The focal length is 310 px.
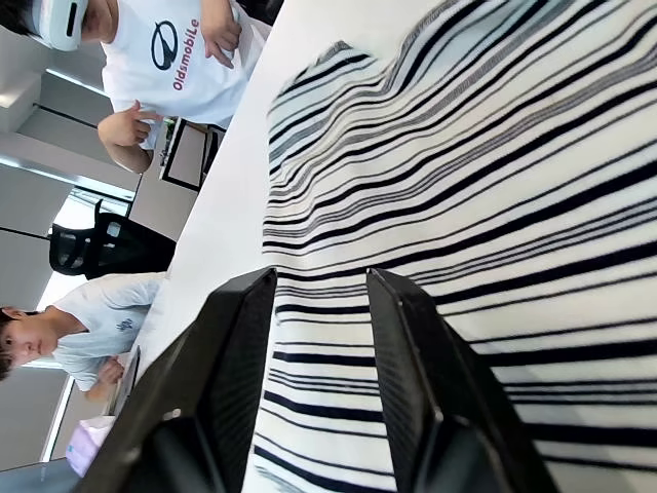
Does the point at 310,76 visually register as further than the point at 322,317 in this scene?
Yes

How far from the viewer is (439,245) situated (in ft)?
0.420

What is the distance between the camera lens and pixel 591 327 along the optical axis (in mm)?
84

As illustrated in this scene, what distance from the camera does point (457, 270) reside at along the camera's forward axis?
4.69 inches

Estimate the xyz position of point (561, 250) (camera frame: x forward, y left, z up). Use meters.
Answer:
(0.094, -0.070, 0.004)

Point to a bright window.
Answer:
[65,215]

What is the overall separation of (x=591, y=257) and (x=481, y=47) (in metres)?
0.108

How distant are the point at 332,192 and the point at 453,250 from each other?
0.096 m

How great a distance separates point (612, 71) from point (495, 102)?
0.127 feet

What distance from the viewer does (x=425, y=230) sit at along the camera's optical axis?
0.136 metres

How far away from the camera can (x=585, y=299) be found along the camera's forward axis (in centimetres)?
8.7

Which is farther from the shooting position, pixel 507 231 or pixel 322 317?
pixel 322 317

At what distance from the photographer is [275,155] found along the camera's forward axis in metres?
0.305

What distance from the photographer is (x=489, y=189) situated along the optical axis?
0.119 metres

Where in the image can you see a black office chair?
[98, 252]

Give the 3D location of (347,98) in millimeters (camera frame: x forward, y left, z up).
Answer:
(219, -12, 117)

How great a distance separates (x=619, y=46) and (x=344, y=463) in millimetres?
174

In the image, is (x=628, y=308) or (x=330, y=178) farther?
(x=330, y=178)

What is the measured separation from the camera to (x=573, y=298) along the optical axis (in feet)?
0.292
